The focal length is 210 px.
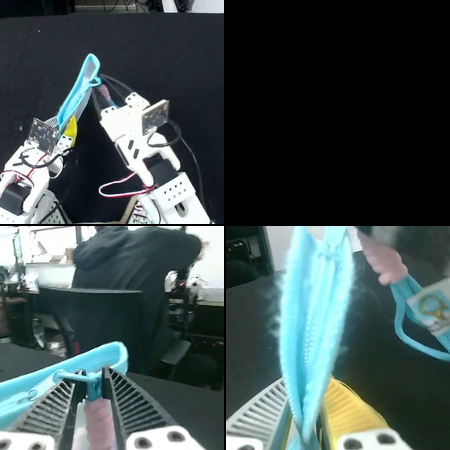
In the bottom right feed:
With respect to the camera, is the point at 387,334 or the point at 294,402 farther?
the point at 387,334

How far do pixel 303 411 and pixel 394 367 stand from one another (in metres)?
0.220

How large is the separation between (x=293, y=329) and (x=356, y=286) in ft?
1.137

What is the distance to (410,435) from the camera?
23.3cm

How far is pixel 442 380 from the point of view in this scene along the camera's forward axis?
276mm

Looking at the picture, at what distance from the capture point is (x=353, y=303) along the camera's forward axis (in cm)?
37.9

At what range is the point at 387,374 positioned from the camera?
0.932 feet

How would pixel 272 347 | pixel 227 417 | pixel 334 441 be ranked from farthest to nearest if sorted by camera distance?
pixel 272 347 → pixel 227 417 → pixel 334 441

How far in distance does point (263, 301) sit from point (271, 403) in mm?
331

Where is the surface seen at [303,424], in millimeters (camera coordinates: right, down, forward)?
(-15, 36, 89)

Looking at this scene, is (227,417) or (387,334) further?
(387,334)

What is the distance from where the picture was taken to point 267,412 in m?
0.086

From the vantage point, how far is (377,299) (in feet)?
1.268

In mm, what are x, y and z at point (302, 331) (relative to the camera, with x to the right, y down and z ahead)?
(-15, -3, 87)

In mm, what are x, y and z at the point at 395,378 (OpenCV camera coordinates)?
(73, 52, 280)

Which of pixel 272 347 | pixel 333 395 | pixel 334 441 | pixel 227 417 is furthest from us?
pixel 272 347

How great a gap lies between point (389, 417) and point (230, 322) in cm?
28.7

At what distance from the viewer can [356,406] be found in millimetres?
91

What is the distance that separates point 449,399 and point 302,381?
23.0 cm

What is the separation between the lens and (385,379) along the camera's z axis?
11.00 inches

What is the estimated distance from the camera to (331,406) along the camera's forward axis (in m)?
0.093

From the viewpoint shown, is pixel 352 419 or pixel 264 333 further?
pixel 264 333

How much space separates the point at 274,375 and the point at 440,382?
0.697 ft
